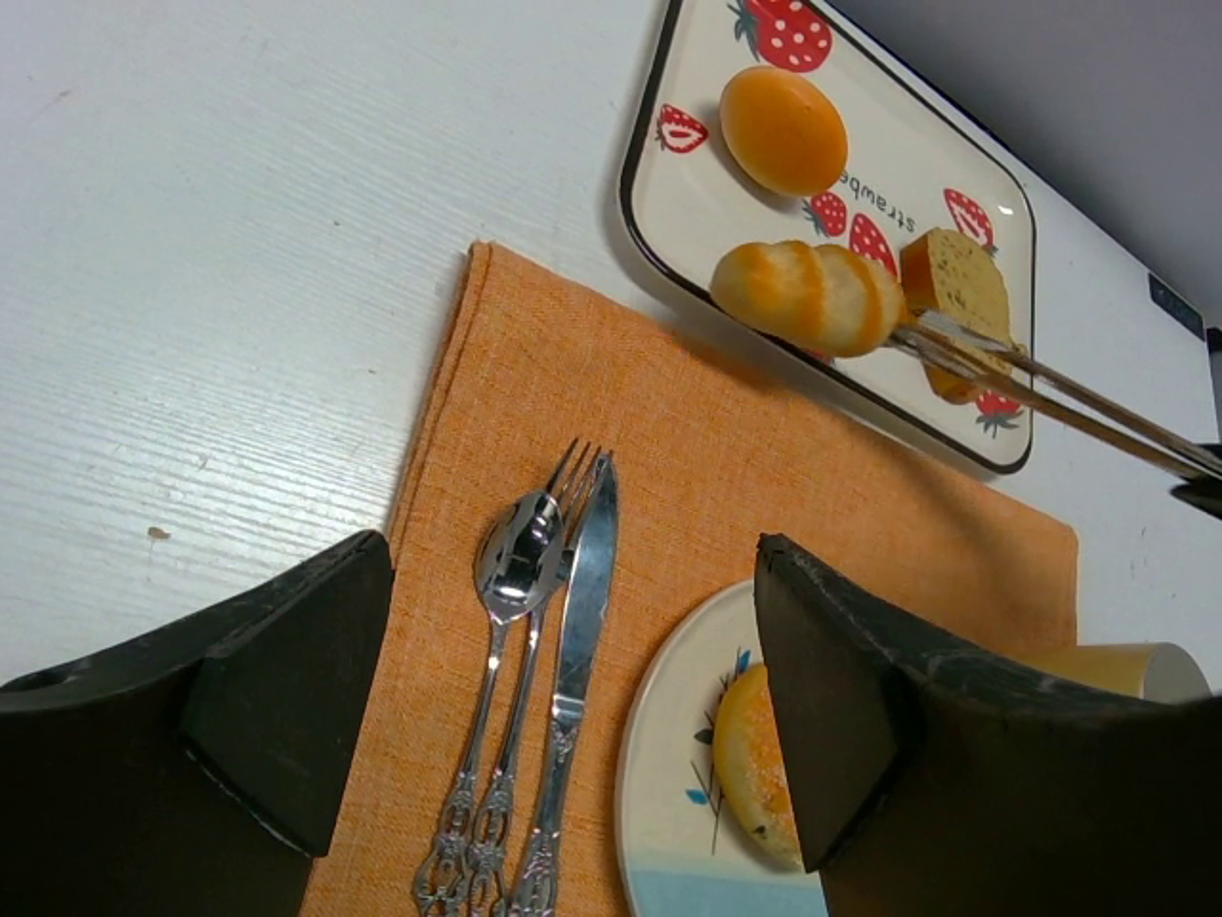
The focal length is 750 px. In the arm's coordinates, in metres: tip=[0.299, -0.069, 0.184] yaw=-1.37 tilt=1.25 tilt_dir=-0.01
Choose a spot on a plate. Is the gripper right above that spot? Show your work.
Plate: pixel (690, 864)
Where the gripper would land: (354, 620)
Error right in the picture ≈ 0.151 m
Error up in the picture ≈ -0.096 m
Picture right, in the arm's axes = (cos(yaw), sin(yaw)) = (cos(-1.37), sin(-1.37)) = (0.199, -0.980)
Picture up, in the arm's axes = (-sin(yaw), cos(yaw)) = (0.980, 0.199)
Move = error right × picture right + error up × picture up = 0.151 × (0.199, -0.980) + (-0.096) × (0.980, 0.199) = (-0.064, -0.167) m
Target = tip + move = (0.299, -0.069) + (-0.064, -0.167) = (0.235, -0.236) m
Distance to move = √((-0.064)² + (-0.167)²) = 0.179 m
Lined up (within 0.02 m)? 0.179 ≥ 0.02, so no
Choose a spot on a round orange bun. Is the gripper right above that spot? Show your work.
Round orange bun: pixel (783, 128)
Where the gripper would land: (354, 620)
Error right in the picture ≈ 0.194 m
Error up in the picture ≈ 0.277 m
Picture right, in the arm's axes = (cos(yaw), sin(yaw)) = (cos(-1.37), sin(-1.37)) = (0.199, -0.980)
Picture up, in the arm's axes = (-sin(yaw), cos(yaw)) = (0.980, 0.199)
Move = error right × picture right + error up × picture up = 0.194 × (0.199, -0.980) + 0.277 × (0.980, 0.199) = (0.310, -0.135) m
Target = tip + move = (0.299, -0.069) + (0.310, -0.135) = (0.609, -0.204) m
Distance to move = √(0.310² + (-0.135)²) = 0.338 m
Lined up (within 0.02 m)? 0.338 ≥ 0.02, so no
